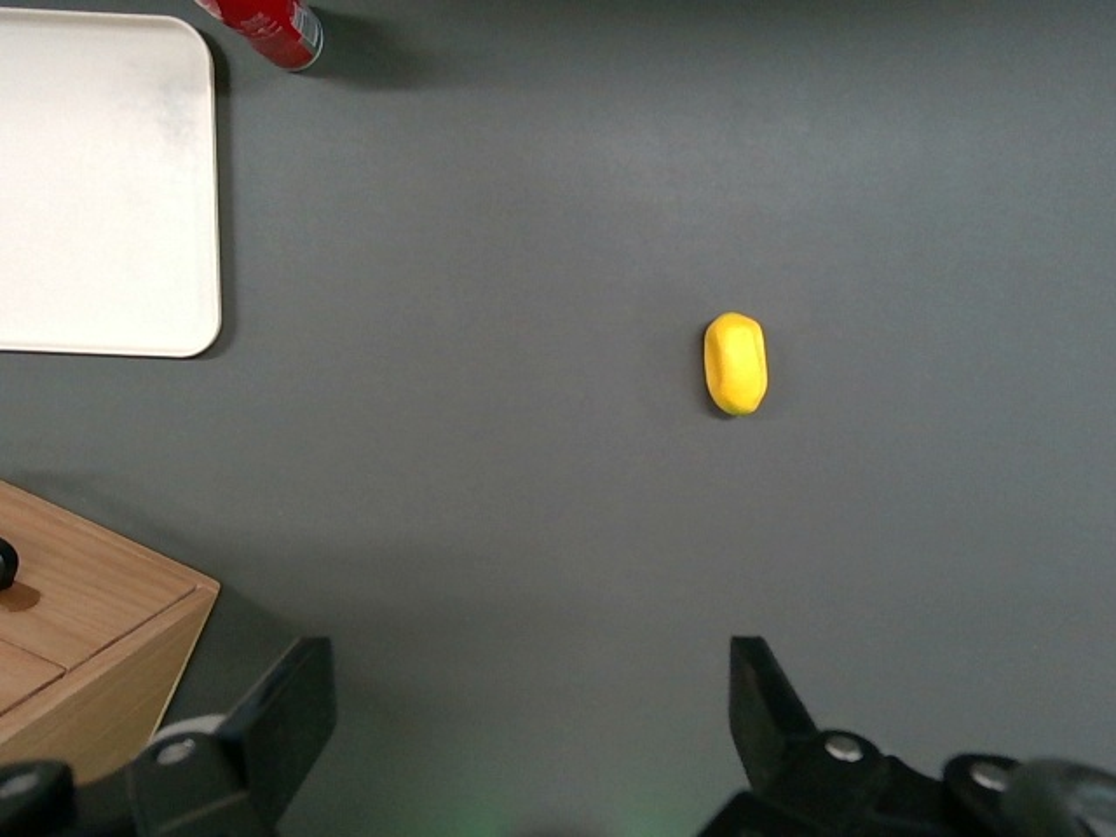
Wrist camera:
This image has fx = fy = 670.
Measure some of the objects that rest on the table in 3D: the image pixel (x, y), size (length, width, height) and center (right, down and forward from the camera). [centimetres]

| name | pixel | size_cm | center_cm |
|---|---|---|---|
| yellow object | [734, 354] | [7.7, 4.3, 4.5] | [14.1, -4.4, 54.1] |

